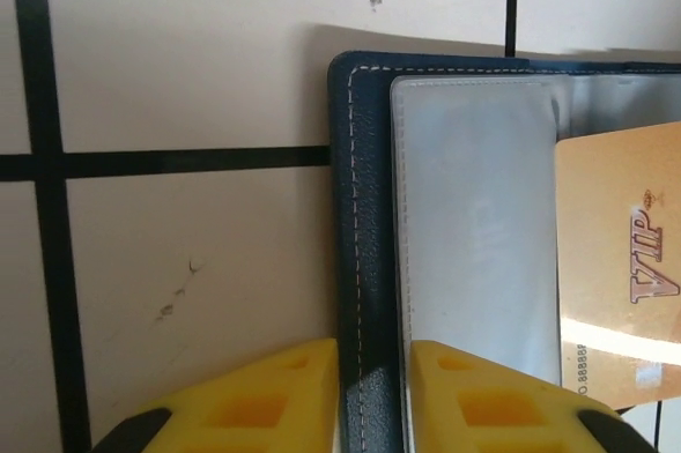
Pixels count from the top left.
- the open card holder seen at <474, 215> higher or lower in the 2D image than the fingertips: higher
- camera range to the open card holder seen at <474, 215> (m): 0.10
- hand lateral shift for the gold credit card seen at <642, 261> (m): right: 0.07
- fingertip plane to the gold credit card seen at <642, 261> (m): 0.03
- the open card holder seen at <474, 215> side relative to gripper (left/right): right
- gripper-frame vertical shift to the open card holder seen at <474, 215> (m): up: 0.02
